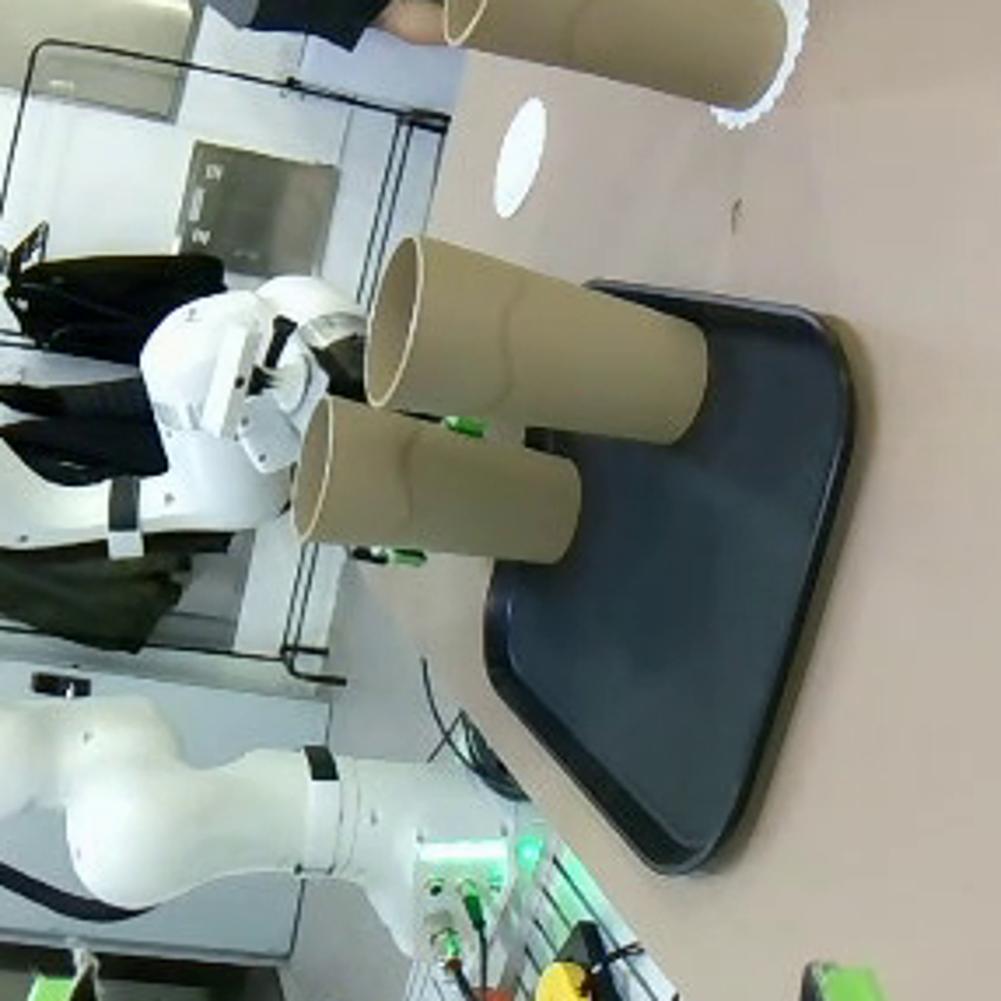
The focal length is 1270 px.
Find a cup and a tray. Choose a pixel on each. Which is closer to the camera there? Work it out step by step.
Cup: at (477, 334), depth ≈ 56.7 cm
Tray: at (642, 656), depth ≈ 65.1 cm
Depths: 56.7 < 65.1
Closer to the camera: cup
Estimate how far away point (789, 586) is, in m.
0.529
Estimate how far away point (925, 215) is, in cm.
46.3
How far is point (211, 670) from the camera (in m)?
4.546
